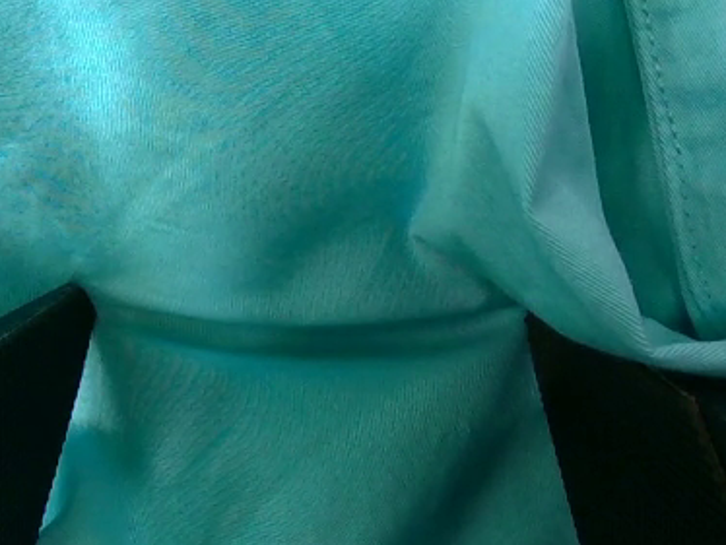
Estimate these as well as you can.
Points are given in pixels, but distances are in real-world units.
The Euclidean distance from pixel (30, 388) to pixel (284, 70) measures 7 cm.
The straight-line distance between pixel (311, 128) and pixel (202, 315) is 4 cm.
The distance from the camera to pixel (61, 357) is 13 cm.
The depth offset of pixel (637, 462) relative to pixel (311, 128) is -3 cm.
